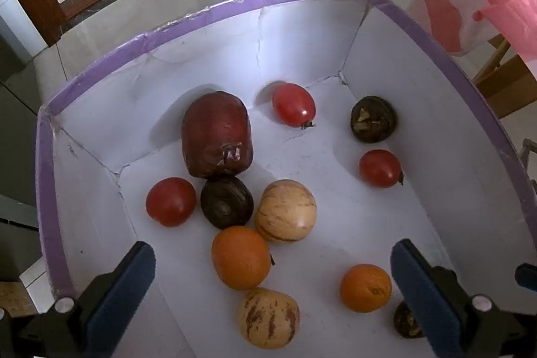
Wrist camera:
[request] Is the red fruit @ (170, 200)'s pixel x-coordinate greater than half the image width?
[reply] no
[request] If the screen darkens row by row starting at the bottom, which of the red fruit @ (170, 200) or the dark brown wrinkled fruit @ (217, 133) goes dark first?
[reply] the red fruit
